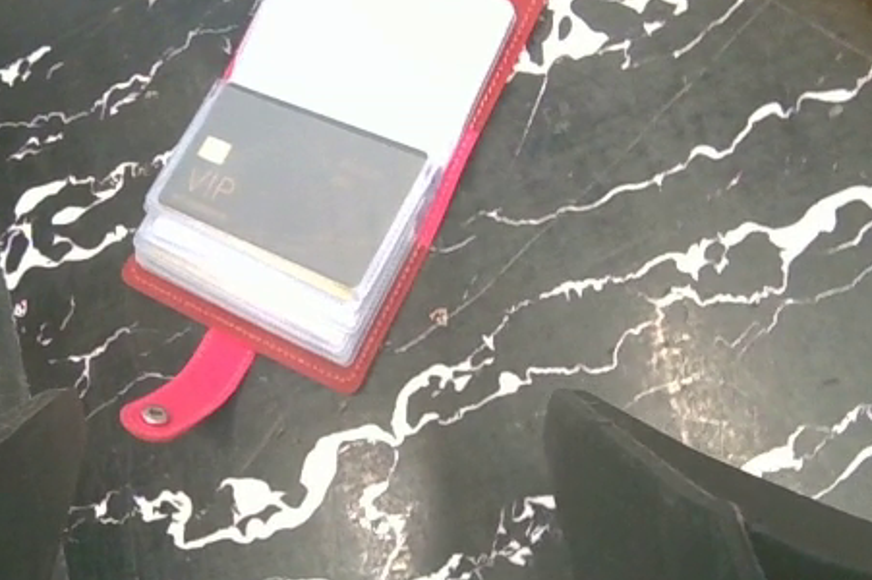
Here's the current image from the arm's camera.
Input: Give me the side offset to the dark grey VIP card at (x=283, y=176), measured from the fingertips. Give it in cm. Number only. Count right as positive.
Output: -1.0
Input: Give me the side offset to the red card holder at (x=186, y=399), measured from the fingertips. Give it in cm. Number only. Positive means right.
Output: -4.4
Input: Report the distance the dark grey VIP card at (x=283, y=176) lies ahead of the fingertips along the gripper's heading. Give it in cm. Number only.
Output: 14.1
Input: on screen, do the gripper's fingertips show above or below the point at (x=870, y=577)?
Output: above
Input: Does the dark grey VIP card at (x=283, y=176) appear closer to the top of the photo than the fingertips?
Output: yes
